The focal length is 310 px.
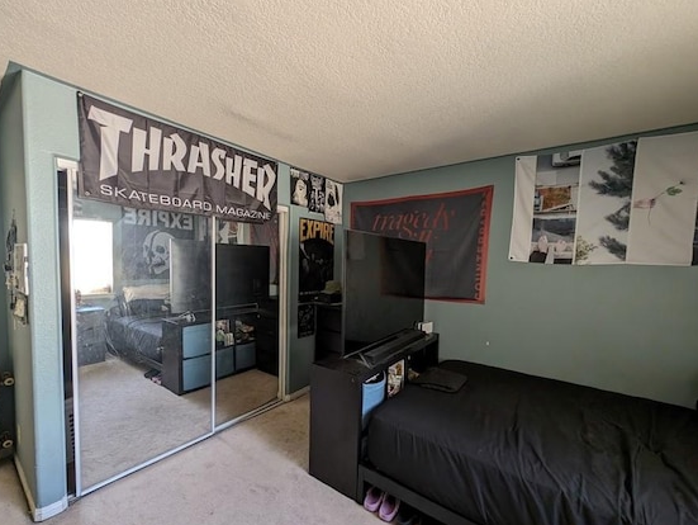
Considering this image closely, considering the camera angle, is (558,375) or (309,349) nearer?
(558,375)

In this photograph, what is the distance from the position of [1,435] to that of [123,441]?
84 cm

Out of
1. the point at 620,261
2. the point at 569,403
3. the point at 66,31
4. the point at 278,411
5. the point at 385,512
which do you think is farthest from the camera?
the point at 278,411

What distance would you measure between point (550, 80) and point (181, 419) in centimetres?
351

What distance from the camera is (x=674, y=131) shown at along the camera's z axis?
2.36 metres

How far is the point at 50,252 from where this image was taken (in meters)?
1.64

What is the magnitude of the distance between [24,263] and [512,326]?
351cm

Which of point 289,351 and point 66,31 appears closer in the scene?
point 66,31

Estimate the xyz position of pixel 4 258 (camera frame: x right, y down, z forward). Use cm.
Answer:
(-254, -3, 214)

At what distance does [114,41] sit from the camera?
139 centimetres

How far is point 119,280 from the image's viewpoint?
219 cm

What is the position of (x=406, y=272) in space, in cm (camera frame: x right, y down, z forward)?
(47, 9, 271)

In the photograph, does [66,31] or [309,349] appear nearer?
[66,31]

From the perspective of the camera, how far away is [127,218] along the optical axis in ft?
7.21

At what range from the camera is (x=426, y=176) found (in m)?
3.36

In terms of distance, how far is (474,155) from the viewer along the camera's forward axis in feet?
9.64

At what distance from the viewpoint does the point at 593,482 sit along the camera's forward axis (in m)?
1.33

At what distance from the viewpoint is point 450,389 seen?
215 centimetres

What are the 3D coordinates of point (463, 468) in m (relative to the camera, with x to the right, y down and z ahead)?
(0.55, 1.01, 1.52)

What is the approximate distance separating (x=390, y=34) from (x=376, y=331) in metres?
1.74

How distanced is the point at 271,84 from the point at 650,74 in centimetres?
193

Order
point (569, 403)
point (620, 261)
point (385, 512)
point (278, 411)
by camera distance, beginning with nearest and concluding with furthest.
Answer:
point (385, 512), point (569, 403), point (620, 261), point (278, 411)

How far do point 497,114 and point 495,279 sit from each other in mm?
1414
